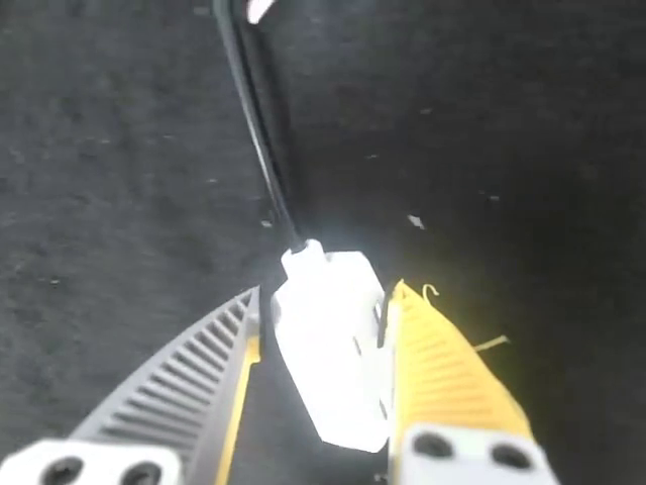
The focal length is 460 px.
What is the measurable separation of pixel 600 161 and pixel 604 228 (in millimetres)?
21

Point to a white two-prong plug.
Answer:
(332,354)

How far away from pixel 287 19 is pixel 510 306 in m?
0.104

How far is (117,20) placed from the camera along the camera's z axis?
0.109m

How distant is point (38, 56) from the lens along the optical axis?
0.111 metres

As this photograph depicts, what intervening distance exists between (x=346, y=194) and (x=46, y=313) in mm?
95

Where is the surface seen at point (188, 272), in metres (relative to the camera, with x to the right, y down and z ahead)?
(-0.036, 0.011, 0.134)

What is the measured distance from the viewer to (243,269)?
134 millimetres

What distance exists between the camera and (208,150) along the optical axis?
121 mm

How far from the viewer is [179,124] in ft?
0.387

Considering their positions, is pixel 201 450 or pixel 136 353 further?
pixel 136 353

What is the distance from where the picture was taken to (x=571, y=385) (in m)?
0.154

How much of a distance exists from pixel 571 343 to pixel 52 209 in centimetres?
16.0

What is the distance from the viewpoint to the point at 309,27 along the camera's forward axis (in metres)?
0.111

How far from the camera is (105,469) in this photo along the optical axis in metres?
0.067

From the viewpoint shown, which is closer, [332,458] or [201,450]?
[201,450]

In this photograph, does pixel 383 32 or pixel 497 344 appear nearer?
pixel 383 32

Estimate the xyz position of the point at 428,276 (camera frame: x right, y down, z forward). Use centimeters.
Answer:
(3.5, 1.2, 13.7)
